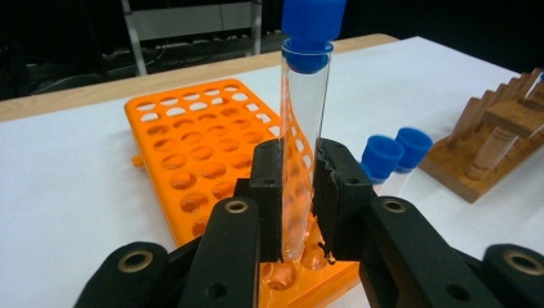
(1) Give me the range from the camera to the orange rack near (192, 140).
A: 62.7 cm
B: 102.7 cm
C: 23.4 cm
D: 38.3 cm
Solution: C
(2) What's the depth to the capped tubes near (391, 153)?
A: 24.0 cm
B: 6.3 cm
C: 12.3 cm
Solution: C
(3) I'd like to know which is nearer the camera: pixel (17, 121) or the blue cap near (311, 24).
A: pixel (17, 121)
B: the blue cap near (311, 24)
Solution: B
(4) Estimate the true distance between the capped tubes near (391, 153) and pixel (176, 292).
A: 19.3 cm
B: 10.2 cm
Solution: B
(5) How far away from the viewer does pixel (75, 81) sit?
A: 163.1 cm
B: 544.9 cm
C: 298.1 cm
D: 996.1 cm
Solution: A
